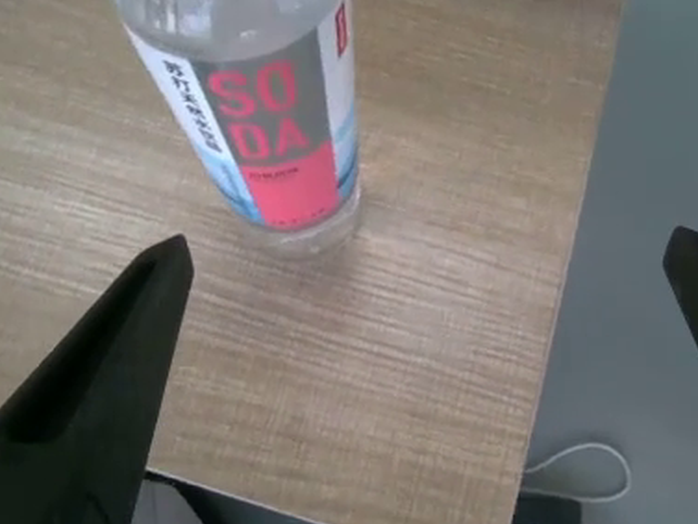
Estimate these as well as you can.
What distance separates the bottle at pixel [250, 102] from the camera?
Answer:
15.5 cm
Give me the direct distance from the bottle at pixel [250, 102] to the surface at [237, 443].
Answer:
17.3 cm
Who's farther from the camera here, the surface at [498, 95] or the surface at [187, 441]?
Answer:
the surface at [498, 95]
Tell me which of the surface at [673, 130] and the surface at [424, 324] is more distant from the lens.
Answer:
the surface at [673, 130]
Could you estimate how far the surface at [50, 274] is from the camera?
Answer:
29.5 cm
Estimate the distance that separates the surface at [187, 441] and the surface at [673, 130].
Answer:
111.1 cm
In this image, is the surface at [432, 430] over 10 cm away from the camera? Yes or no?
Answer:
yes
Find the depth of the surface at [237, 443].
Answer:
27.5 cm
